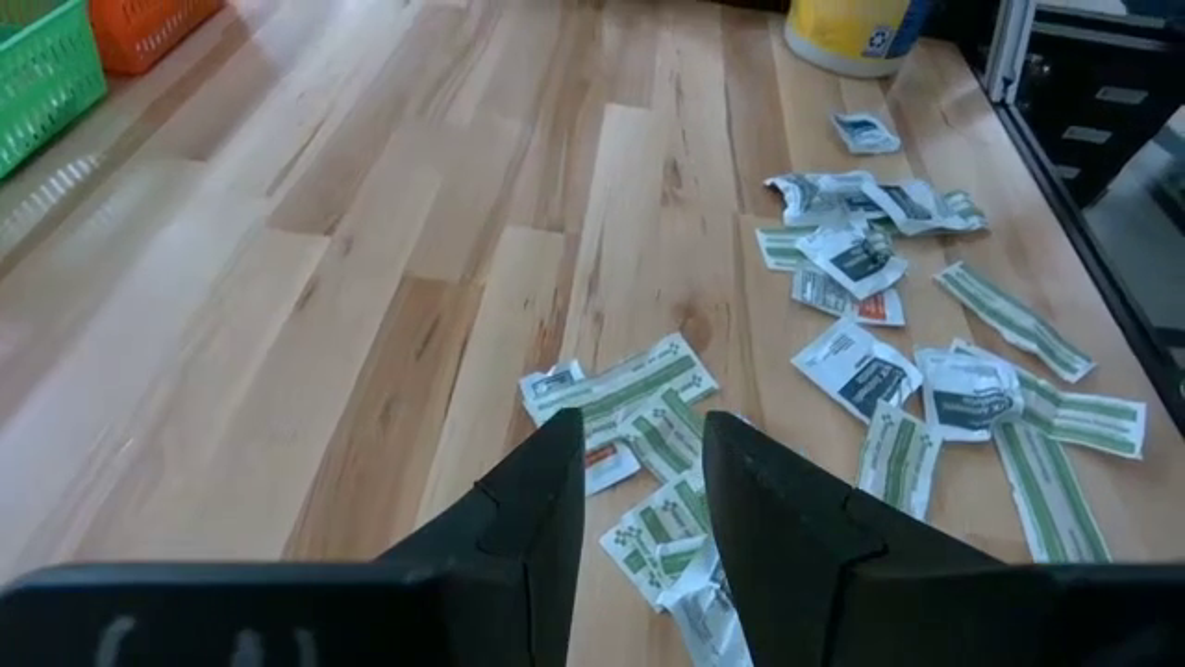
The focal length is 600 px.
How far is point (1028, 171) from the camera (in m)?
0.43
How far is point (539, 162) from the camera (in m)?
0.38
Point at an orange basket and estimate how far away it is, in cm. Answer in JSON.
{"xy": [130, 49], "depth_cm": 37.3}
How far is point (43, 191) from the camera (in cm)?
31.6
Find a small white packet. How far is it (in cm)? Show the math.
Location: (858, 369)
Edges: (821, 337), (900, 404)
Span in pixels = sqrt((900 - 821)^2 + (404 - 337)^2) = 104 px
Real span: about 4.9 cm
Distance from the camera = focal length * real span / span in pixels = 600 * 4.9 / 104 = 28.3 cm
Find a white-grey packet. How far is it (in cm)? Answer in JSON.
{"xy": [871, 139], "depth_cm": 43.0}
